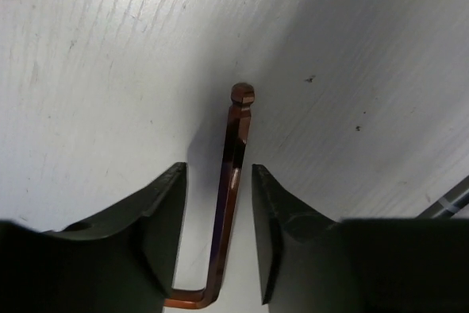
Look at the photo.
Query: Relative to the hand, does the dark brown L-shaped hex key fall on the left or right?
Result: left
Query: I'd like the distance from the camera to the dark brown L-shaped hex key. Answer in cm.
Result: 21.9
